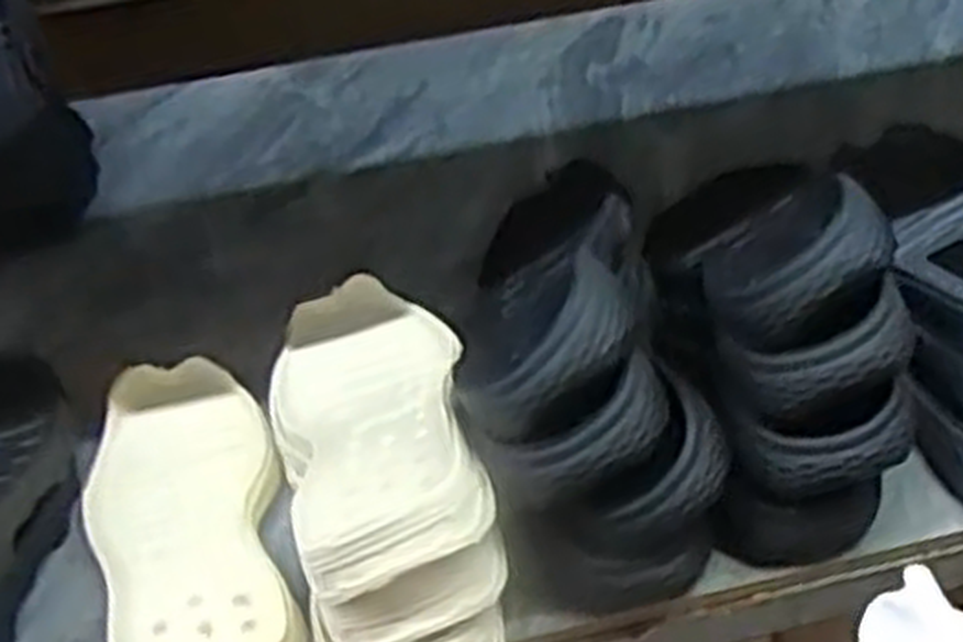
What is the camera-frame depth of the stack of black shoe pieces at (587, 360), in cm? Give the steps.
Opposite edges: (509, 209), (665, 599)
Real size across the line of sight ≈ 22.3 cm
Size in pixels = √((665 - 509)² + (599 - 209)²) = 420 px
Focal length ≈ 1250 px
Distance = focal length · real size / size in pixels = 1250 · 22.3 / 420 = 66.4 cm
